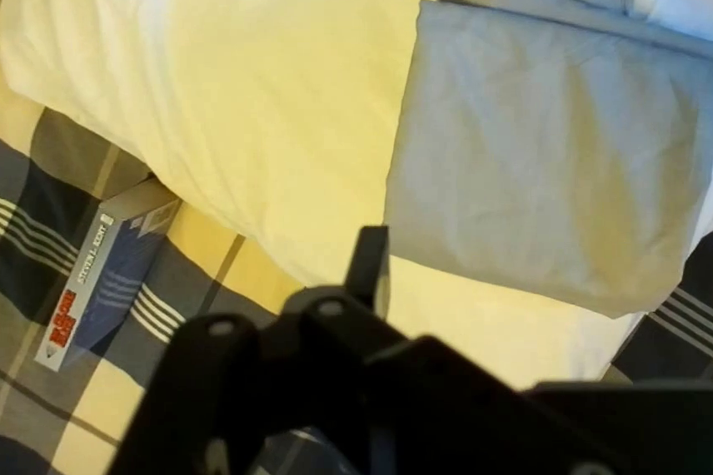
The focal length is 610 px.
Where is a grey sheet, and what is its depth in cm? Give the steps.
Pixel: (550, 168)
Edges: (403, 103), (711, 161)
Size in pixels = √((711 − 403)² + (161 − 103)²) = 313 px
Physical size ≈ 20.6 cm
Distance = focal length × physical size ÷ size in pixels = 610 × 20.6 ÷ 313 = 40.1 cm
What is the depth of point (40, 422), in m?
0.700
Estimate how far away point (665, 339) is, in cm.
56.6
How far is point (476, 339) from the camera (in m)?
0.508
